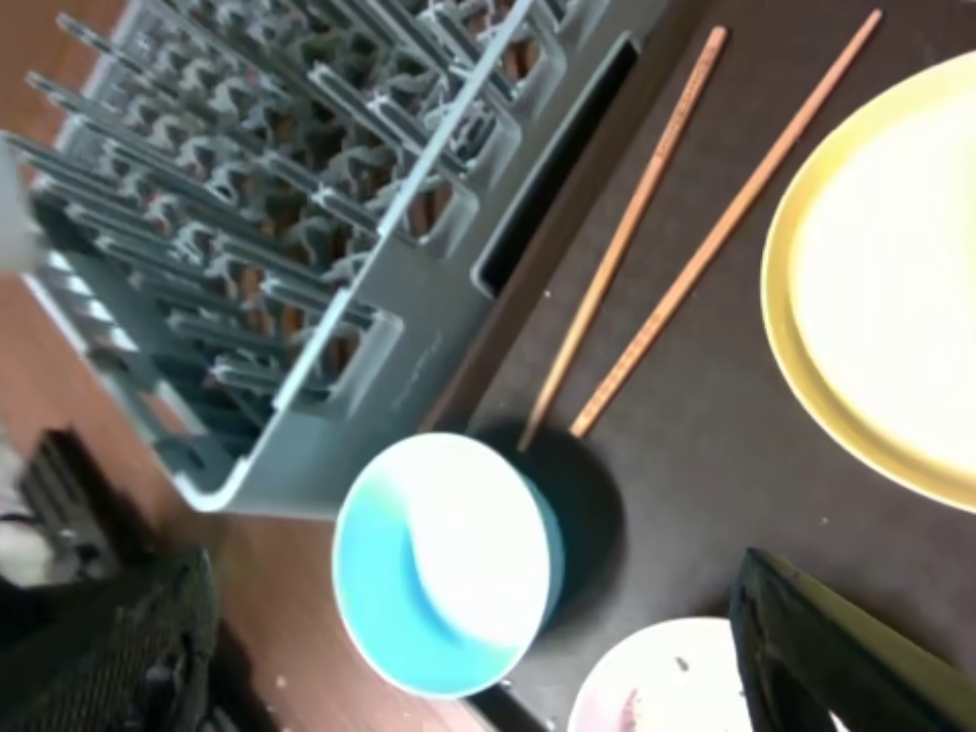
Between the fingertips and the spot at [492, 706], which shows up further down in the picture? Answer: the spot at [492, 706]
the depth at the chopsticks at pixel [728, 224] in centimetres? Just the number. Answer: 31.2
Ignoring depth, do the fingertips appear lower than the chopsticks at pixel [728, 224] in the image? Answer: yes
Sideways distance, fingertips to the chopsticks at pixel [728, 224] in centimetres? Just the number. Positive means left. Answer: -12.3
